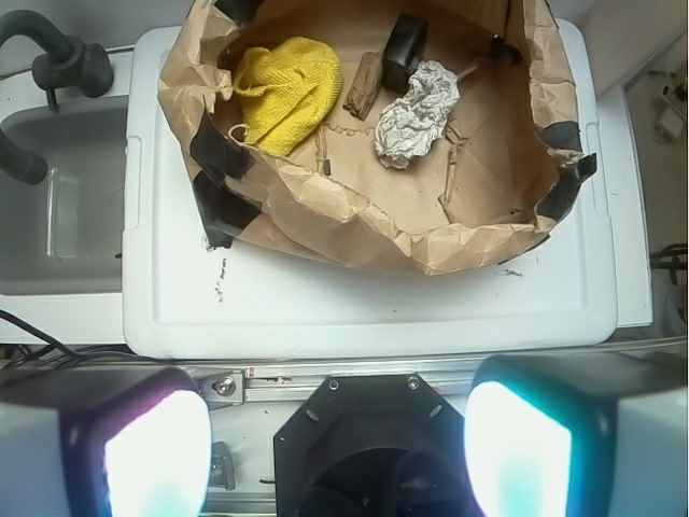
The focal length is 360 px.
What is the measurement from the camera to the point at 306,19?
0.905 feet

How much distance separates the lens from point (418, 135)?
260 mm

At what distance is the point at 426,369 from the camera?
10.82 inches

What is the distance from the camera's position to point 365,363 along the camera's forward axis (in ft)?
0.91

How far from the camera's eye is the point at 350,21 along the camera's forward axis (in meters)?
0.28

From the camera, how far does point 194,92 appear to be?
0.20 metres

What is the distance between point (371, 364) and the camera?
0.907 ft

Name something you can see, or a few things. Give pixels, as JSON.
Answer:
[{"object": "grey sink", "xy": [55, 214]}, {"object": "rag", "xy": [417, 114]}, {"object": "yellow cloth", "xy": [289, 93]}, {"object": "paper basin", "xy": [356, 214]}]
